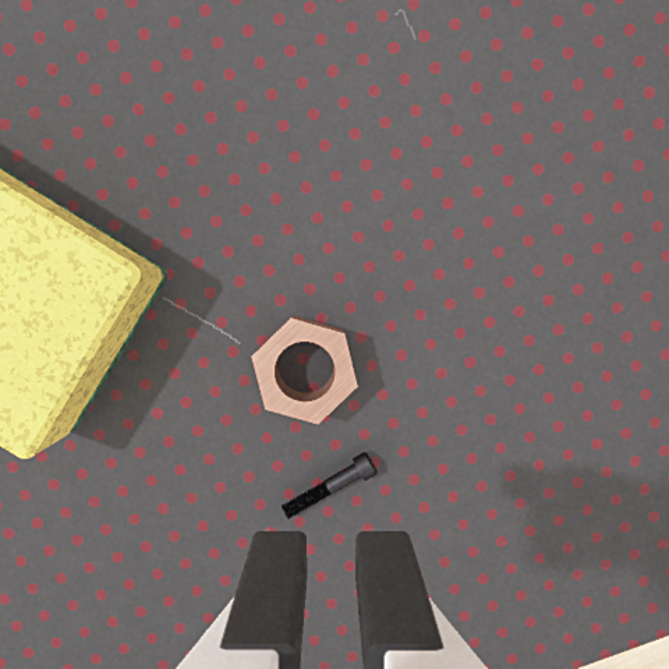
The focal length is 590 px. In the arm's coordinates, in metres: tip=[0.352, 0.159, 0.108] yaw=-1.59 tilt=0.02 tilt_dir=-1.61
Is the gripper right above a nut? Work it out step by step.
Nut: at (300, 400)
Where the gripper would land: (323, 415)
Offset right in the image ≈ -0.008 m
Offset up in the image ≈ 0.009 m
Image right, in the arm's axes = (cos(yaw), sin(yaw)) = (cos(-1.59), sin(-1.59)) = (-0.019, -1.000)
Image up, in the arm's axes = (-sin(yaw), cos(yaw)) = (1.000, -0.019)
Move = offset right · image right + offset up · image up = -0.008 · (-0.019, -1.000) + 0.009 · (1.000, -0.019) = (0.009, 0.008) m
New position = tip + move = (0.352, 0.159) + (0.009, 0.008) = (0.361, 0.167) m
Distance to move = √(0.009² + 0.008²) = 0.012 m
Lined up (within 0.02 m)? 0.012 < 0.02, so yes
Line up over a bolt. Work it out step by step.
Bolt: at (332, 485)
Where the gripper would land: (323, 415)
Offset right in the image ≈ 0.002 m
Offset up in the image ≈ -0.024 m
Image right, in the arm's axes = (cos(yaw), sin(yaw)) = (cos(-1.59), sin(-1.59)) = (-0.019, -1.000)
Image up, in the arm's axes = (-sin(yaw), cos(yaw)) = (1.000, -0.019)
Move = offset right · image right + offset up · image up = 0.002 · (-0.019, -1.000) + (-0.024) · (1.000, -0.019) = (-0.024, -0.002) m
New position = tip + move = (0.352, 0.159) + (-0.024, -0.002) = (0.328, 0.157) m
Distance to move = √((-0.024)² + (-0.002)²) = 0.024 m
Lined up before moving (within 0.02 m)? 0.024 ≥ 0.02, so no
